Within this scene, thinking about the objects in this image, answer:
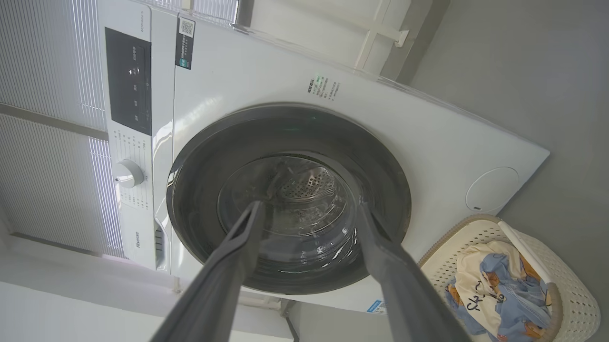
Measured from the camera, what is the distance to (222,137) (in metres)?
0.369

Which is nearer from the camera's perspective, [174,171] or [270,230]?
[174,171]

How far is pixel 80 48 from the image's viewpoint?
3.792 ft

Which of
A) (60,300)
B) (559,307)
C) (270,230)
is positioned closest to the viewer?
(559,307)

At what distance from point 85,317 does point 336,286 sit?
1.839m

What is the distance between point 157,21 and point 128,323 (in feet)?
6.320

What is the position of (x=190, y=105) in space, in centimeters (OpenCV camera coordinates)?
(-18.7, -13.9, 38.5)

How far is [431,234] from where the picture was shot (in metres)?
0.535

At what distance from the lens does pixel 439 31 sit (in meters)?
0.960

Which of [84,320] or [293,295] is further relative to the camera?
[84,320]

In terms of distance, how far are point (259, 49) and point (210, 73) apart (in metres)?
0.085

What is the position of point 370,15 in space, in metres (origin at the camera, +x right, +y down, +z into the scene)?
(0.324, -0.837, 1.105)

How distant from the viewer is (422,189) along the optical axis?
0.471 meters

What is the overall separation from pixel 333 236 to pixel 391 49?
110.2 cm

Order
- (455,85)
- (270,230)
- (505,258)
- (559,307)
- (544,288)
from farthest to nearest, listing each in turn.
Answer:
(455,85) > (270,230) > (505,258) > (544,288) > (559,307)

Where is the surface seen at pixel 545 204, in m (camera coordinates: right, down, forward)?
(0.479, 0.029, 0.443)

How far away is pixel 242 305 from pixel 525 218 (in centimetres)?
209.0

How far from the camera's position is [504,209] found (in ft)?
1.716

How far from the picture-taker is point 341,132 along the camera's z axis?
14.34 inches

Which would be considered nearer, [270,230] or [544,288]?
[544,288]

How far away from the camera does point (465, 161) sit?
1.437 feet

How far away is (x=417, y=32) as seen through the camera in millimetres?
1001

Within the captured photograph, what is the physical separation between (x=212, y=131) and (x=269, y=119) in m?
0.092
